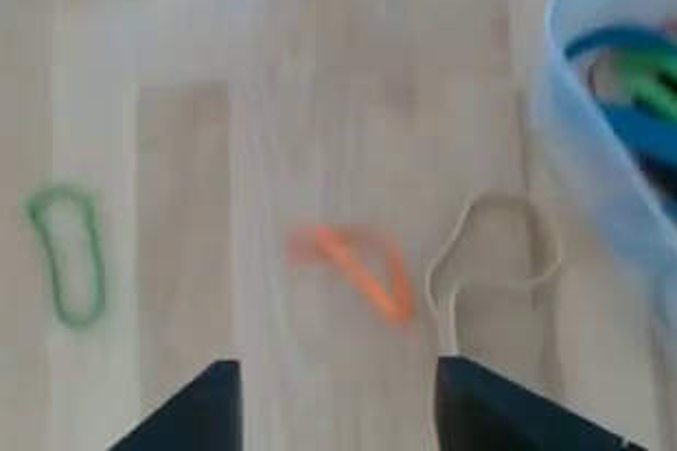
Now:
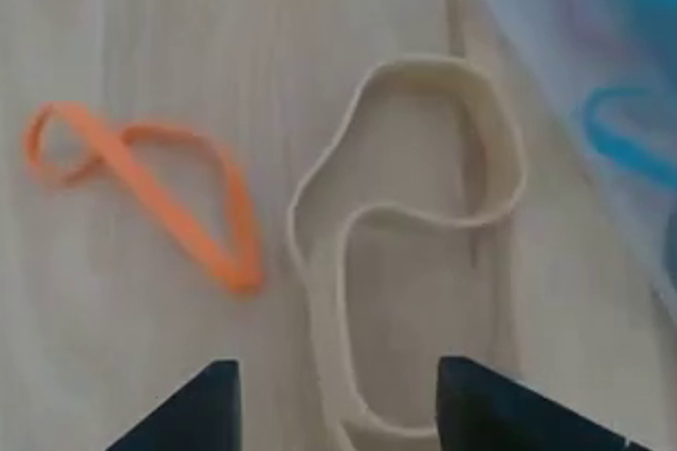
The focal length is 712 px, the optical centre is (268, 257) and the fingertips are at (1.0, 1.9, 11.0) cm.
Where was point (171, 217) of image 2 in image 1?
[362, 284]
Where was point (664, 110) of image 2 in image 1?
[652, 212]
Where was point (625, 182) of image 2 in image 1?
[626, 256]
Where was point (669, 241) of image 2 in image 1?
[656, 294]
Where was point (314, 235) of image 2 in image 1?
[440, 291]
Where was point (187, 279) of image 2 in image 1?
[370, 316]
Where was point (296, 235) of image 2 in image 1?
[431, 291]
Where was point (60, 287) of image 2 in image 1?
[304, 321]
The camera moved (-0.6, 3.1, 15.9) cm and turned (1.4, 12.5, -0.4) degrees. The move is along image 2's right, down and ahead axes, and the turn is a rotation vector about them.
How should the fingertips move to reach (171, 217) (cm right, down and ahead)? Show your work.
Match in image 1: (362, 284)
Lens distortion: small
Without the rotation = (362, 284) rotated by (-1.4, -12.5, 0.4) degrees = (206, 301)
Parallax in y = 301 - 217 = 84 px
Pixels from centre = 301 - 257 = 44 px
Depth = (focal length × move down - pixels from centre × move ahead) / parallax = (712 × 3.1 - 44 × 15.9) / 84 = (2207.2 - 699.6) / 84 = 1507.6 / 84 = 17.9 cm
Right of the camera = (x - centre x) × depth / focal length = (171 - 268) × 17.9 / 712 = -2.4 cm
Down from the camera = (y - centre y) × depth / focal length = (217 - 257) × 17.9 / 712 = -1.0 cm
Offset = (right, down, depth) - fingertips = (-2.4, -1.0, 17.9) - (1.0, 1.9, 11.0) = (-3.4, -2.9, 6.9) cm
Between the fingers? no
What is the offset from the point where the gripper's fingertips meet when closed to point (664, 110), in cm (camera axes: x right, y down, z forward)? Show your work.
Match in image 1: (652, 212)
Lens distortion: small
Without the rotation = (652, 212) rotated by (-1.4, -12.5, 0.4) degrees = (470, 235)
Parallax in x = 470 - 664 = -194 px
Pixels from centre = 470 - 268 = 202 px
Depth = (focal length × move right - pixels from centre × move ahead) / parallax = (712 × (-0.6) - 202 × 15.9) / (-194) = (-427.2 - 3211.8) / (-194) = -3639 / (-194) = 18.8 cm
Right of the camera = (x - centre x) × depth / focal length = (664 - 268) × 18.8 / 712 = 10.5 cm
Down from the camera = (y - centre y) × depth / focal length = (110 - 257) × 18.8 / 712 = -3.9 cm
Offset = (right, down, depth) - fingertips = (10.5, -3.9, 18.8) - (1.0, 1.9, 11.0) = (9.5, -5.8, 7.8) cm
Between the fingers? no
